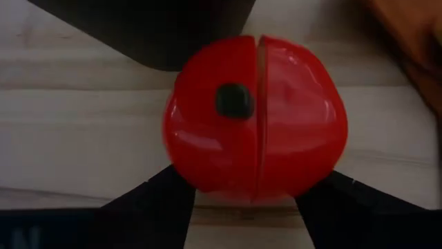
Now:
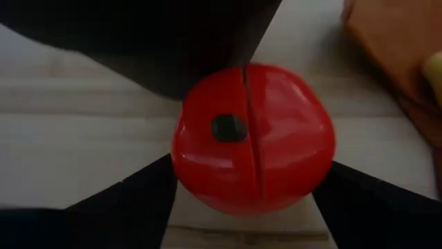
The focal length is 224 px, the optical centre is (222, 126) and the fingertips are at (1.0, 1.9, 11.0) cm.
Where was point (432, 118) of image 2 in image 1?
[440, 86]
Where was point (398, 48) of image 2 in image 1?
[410, 7]
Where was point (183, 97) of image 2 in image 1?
[178, 67]
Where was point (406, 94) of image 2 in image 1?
[415, 60]
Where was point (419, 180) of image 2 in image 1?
[423, 152]
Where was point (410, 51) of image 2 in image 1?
[422, 9]
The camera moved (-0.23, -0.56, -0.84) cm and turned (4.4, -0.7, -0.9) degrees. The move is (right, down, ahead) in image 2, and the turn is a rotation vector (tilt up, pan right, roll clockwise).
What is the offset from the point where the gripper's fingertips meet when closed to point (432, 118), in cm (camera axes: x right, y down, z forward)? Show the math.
Match in image 1: (440, 86)
Lens distortion: small
Corrected for the turn = (440, 86) rotated by (-4.4, 0.7, 0.9) degrees = (444, 107)
Disparity in x = 444 - 432 = 12 px
Pixels from centre = 444 - 222 = 222 px
Depth = (focal length * move right - pixels from centre * move ahead) / disparity = (224 * (-0.23) - 222 * (-0.84)) / 12 = (-51.52 - (-186.48)) / 12 = 134.96 / 12 = 11.2 cm
Right of the camera = (x - centre x) * depth / focal length = (432 - 222) * 11.2 / 224 = 10.5 cm
Down from the camera = (y - centre y) * depth / focal length = (118 - 126) * 11.2 / 224 = -0.4 cm
Offset = (right, down, depth) - fingertips = (10.5, -0.4, 11.2) - (1.0, 1.9, 11.0) = (9.5, -2.3, 0.2) cm
Between the fingers? no
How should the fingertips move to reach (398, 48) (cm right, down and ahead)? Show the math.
Match in image 1: (410, 7)
Lens distortion: small
Corrected for the turn = (410, 7) rotated by (-4.4, 0.7, 0.9) degrees = (409, 30)
Disparity in y = 30 - 48 = -18 px
Pixels from centre = 30 - 126 = -96 px
Depth = (focal length * move down - pixels from centre * move ahead) / disparity = (224 * (-0.56) - (-96) * (-0.84)) / (-18) = (-125.44 - 80.64) / (-18) = -206.08 / (-18) = 11.4 cm
Right of the camera = (x - centre x) * depth / focal length = (398 - 222) * 11.4 / 224 = 9.0 cm
Down from the camera = (y - centre y) * depth / focal length = (48 - 126) * 11.4 / 224 = -4.0 cm
Offset = (right, down, depth) - fingertips = (9.0, -4.0, 11.4) - (1.0, 1.9, 11.0) = (8.0, -5.9, 0.4) cm
Between the fingers? no
